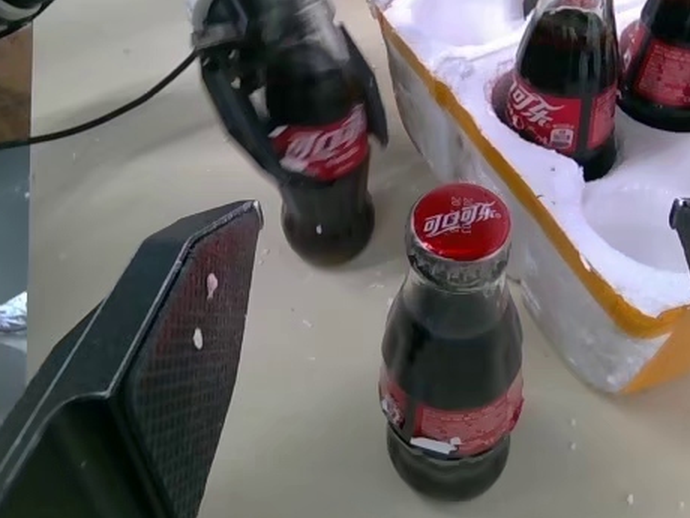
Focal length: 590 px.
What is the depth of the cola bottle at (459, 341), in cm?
20.1
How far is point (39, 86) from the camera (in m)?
0.491
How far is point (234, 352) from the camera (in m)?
0.087
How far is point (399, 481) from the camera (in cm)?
27.2
